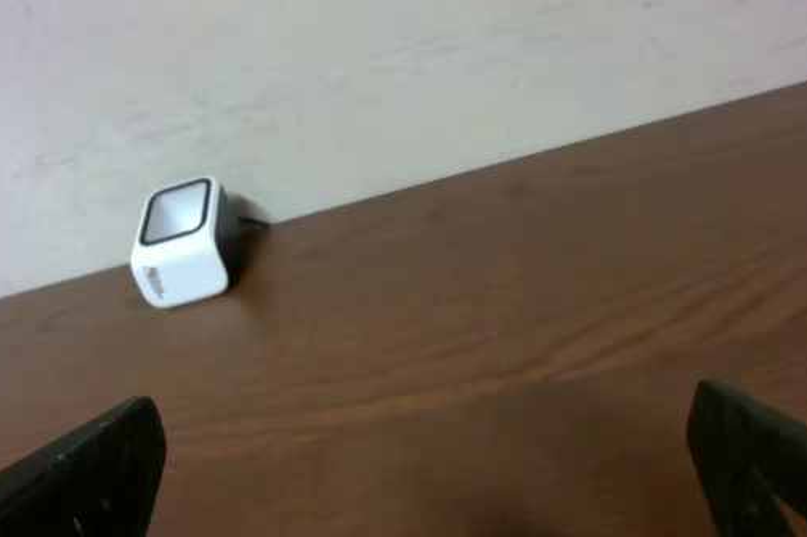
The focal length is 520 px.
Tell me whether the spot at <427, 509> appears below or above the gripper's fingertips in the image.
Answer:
The spot at <427, 509> appears below the gripper's fingertips in the image.
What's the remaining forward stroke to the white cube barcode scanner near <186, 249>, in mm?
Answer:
About 362mm along the axis.
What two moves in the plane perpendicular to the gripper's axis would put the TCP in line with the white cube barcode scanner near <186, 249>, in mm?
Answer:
You'd move 214mm to the left and 131mm down.
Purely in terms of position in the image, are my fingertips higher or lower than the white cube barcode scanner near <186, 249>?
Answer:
In the image, the fingertips appear lower than the white cube barcode scanner near <186, 249>.
